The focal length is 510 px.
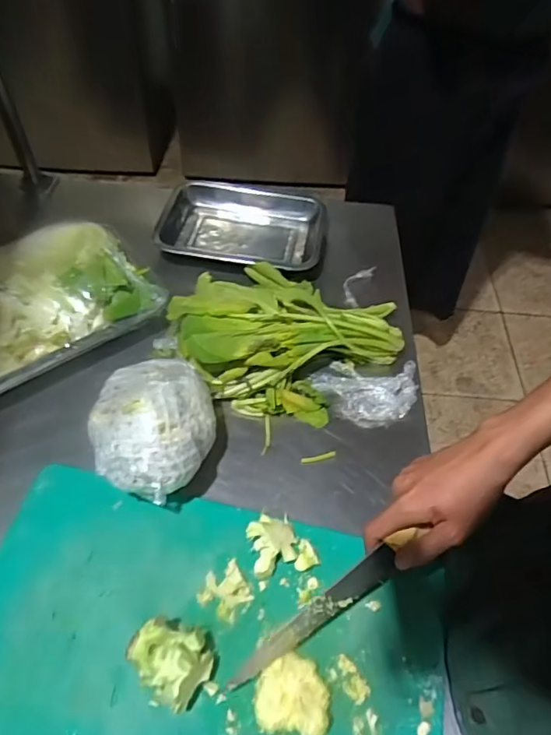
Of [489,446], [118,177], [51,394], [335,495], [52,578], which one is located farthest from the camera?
[118,177]

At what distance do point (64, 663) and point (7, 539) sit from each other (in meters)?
0.13

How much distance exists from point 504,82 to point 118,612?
1269 millimetres

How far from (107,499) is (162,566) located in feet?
0.32

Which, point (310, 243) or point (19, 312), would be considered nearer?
point (19, 312)

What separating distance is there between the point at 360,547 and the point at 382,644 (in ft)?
0.29

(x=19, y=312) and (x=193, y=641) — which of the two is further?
(x=19, y=312)

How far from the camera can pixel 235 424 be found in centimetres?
63.0

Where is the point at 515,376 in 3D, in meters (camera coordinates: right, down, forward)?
(0.806, 0.030, 1.714)

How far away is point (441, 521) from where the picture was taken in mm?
437

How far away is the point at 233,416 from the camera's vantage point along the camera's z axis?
635 millimetres

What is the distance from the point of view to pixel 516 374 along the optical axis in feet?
5.65

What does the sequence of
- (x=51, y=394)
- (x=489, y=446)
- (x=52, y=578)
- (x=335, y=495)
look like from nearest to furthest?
(x=489, y=446), (x=52, y=578), (x=335, y=495), (x=51, y=394)

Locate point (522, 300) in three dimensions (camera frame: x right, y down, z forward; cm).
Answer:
(91.6, -24.7, 189.3)

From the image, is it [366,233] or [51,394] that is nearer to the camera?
[51,394]

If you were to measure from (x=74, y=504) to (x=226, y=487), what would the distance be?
0.16 meters

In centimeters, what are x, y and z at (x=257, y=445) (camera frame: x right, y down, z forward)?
(-2.1, 9.4, 61.5)

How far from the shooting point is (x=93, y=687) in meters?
0.45

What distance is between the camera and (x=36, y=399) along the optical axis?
0.63 meters

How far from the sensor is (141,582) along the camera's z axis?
49.8 cm

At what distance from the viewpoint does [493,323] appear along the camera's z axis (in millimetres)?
1841

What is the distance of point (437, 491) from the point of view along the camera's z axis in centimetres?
43.7
